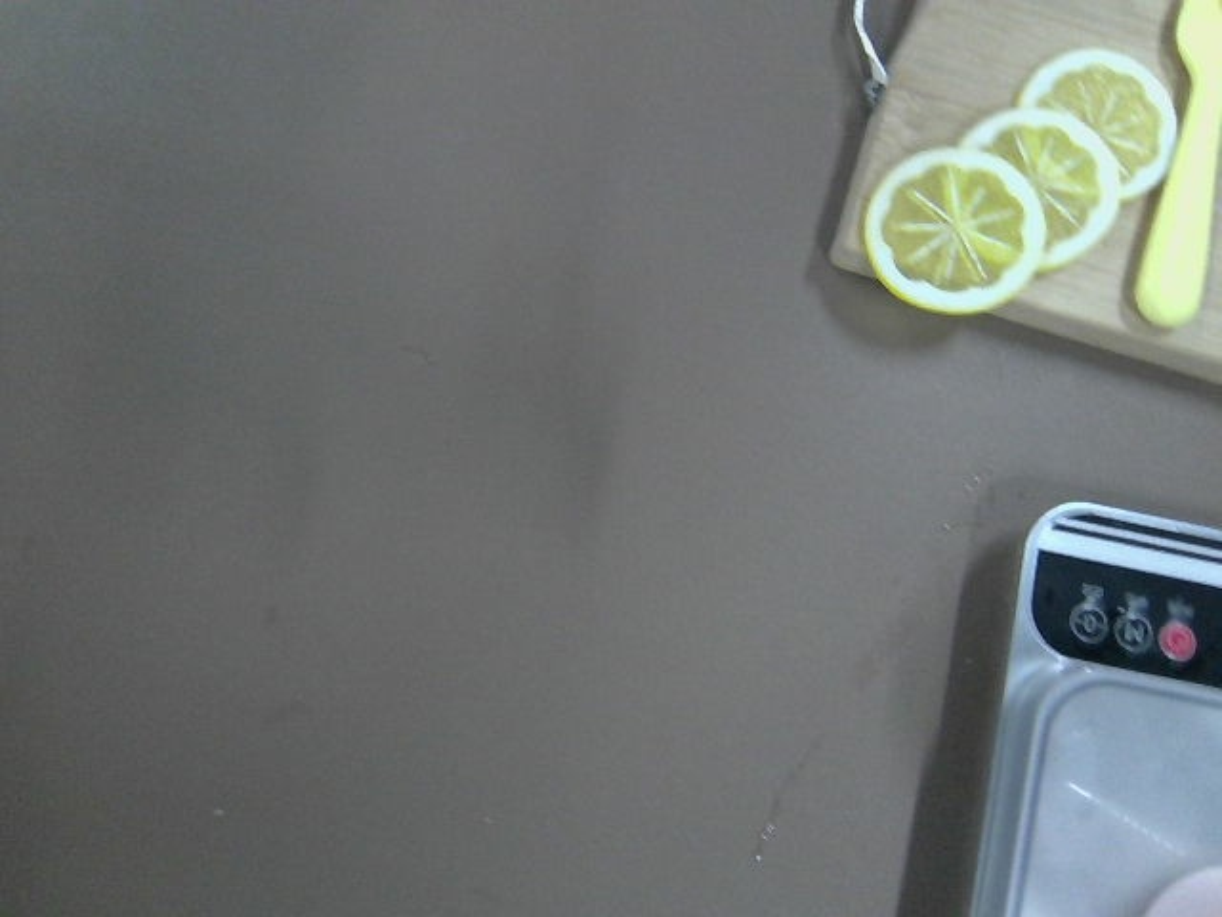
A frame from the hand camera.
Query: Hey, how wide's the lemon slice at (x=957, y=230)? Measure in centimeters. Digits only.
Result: 5.8
